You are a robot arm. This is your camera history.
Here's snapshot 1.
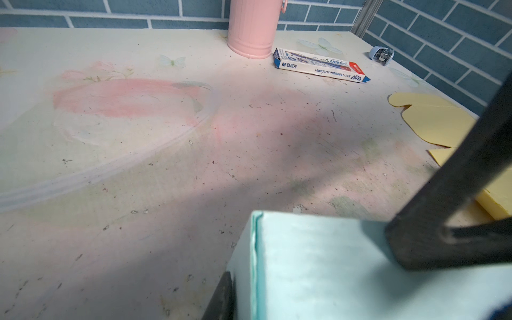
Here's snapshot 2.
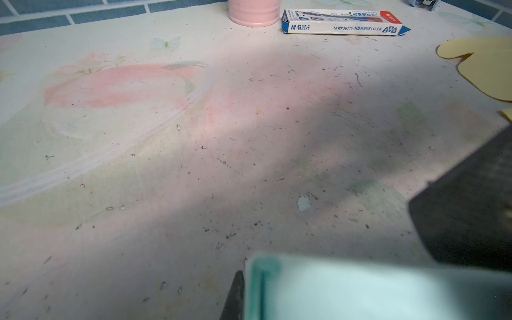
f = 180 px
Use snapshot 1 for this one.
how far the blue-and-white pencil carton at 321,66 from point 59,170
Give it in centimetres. 41.3 cm.
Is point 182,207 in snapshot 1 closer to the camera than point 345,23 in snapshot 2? Yes.
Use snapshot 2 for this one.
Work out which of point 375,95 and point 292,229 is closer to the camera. Point 292,229.
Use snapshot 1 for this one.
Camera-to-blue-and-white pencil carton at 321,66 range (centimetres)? 35.0 cm.
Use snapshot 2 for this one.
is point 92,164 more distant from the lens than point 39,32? No.
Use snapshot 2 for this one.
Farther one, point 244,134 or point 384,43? Point 384,43.
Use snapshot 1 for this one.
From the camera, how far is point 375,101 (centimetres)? 34.7 cm.
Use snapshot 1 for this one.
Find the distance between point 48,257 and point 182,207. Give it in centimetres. 9.4 cm.
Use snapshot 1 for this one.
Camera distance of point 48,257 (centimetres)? 12.7 cm.
